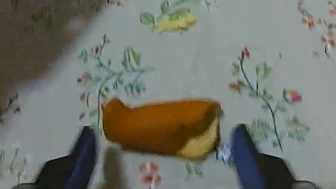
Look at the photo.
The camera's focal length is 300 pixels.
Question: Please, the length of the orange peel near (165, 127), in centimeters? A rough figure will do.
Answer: 5

